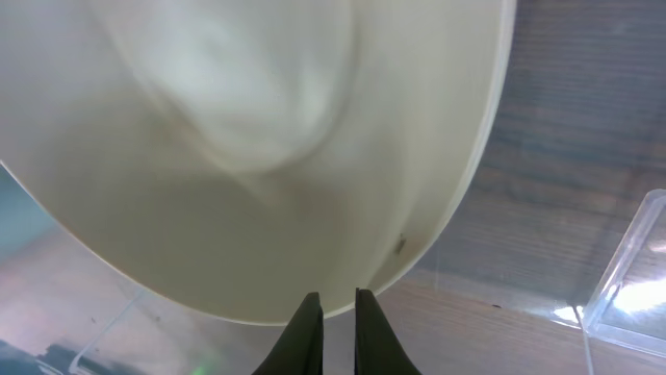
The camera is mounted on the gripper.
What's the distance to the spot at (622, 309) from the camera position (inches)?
Approximately 5.6 inches
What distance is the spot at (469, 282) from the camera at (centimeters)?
Approximately 16.4 centimeters
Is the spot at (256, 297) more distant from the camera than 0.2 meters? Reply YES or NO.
NO
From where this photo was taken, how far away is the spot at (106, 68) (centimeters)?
Approximately 17.1 centimeters
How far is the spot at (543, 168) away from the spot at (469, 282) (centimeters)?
Approximately 6.6 centimeters
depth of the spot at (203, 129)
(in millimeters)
Approximately 180 millimeters
